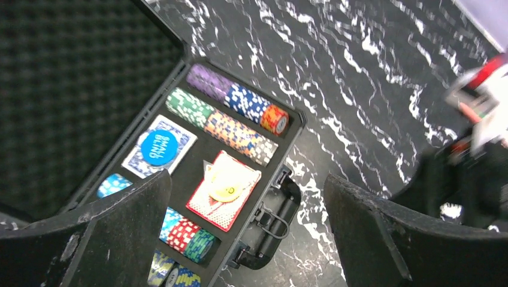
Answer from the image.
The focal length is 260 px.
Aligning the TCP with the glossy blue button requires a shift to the left.
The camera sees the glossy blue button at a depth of 34.9 cm.
